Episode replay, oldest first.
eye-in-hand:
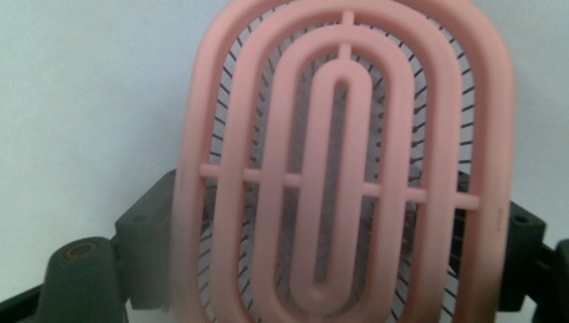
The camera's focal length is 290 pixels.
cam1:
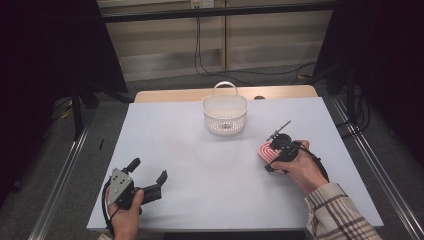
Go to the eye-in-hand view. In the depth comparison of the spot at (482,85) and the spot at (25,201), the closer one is the spot at (482,85).
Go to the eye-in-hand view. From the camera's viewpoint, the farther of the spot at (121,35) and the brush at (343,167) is the spot at (121,35).
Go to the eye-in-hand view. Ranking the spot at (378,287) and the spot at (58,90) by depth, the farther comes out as the spot at (58,90).
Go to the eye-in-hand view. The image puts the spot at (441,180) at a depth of 6.2 cm.
